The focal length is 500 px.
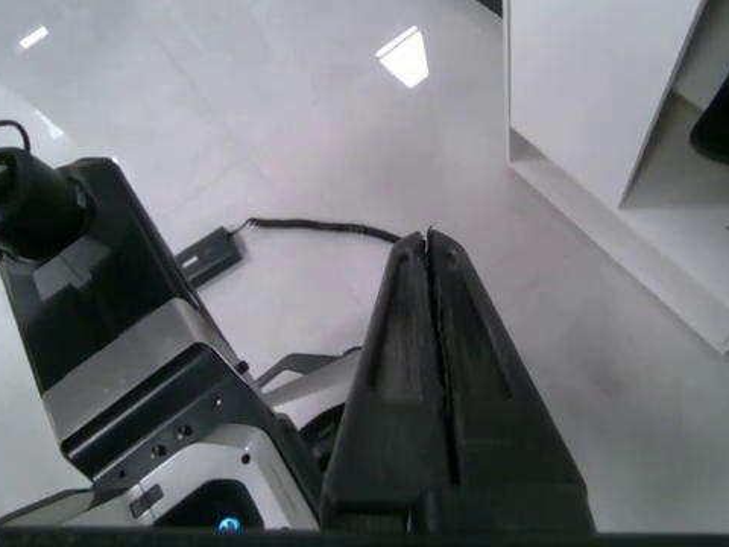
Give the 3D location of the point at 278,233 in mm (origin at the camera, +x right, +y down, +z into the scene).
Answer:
(-213, -101, 1254)

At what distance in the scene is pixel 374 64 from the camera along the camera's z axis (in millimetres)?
1280

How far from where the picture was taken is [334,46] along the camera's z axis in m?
1.347

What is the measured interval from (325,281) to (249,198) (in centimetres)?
32.9

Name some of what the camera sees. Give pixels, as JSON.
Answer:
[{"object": "black cable", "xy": [318, 227]}]

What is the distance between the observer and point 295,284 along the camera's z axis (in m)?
1.197

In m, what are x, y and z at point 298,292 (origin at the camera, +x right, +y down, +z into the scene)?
(-0.156, 0.045, 1.189)

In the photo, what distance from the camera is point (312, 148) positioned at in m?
1.277

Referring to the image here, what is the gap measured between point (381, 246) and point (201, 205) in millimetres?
539

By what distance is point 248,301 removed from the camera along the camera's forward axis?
4.026 feet

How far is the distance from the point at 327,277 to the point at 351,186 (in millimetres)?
229

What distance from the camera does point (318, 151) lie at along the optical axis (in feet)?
4.163

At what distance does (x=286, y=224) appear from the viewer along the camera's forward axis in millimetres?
1246

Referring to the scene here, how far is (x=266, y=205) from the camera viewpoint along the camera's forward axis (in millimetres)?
1282
